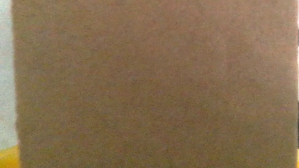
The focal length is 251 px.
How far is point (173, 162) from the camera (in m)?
0.051
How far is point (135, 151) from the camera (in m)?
0.051
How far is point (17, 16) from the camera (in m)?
0.048
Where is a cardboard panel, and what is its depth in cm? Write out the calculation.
Position in the image: (152, 50)
Edges: (14, 50), (296, 50)
Size in pixels = 296 − 14 = 282 px
True size ≈ 5.7 cm
Distance = focal length × true size / size in pixels = 251 × 5.7 / 282 = 5.1 cm
